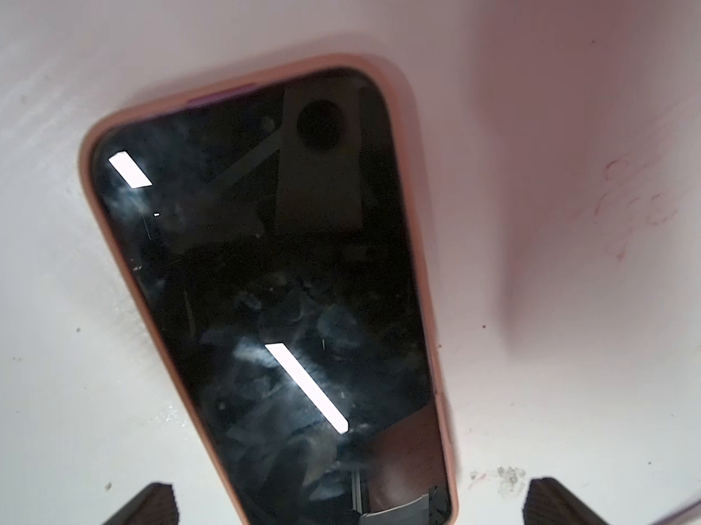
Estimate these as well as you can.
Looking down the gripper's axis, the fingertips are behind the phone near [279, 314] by 25 mm.
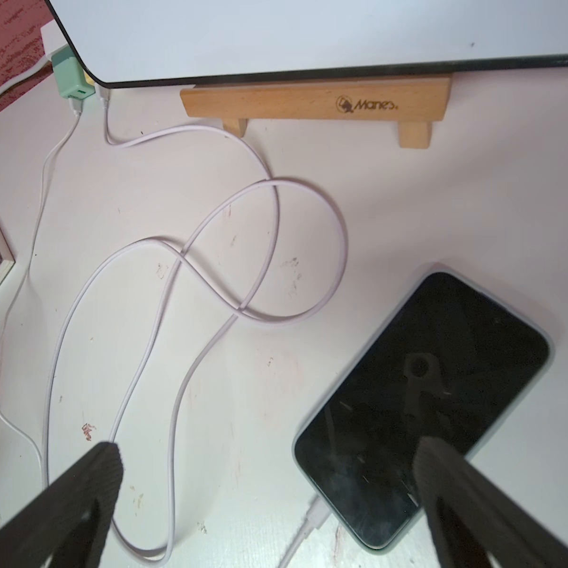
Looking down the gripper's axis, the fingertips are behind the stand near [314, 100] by 172 mm.
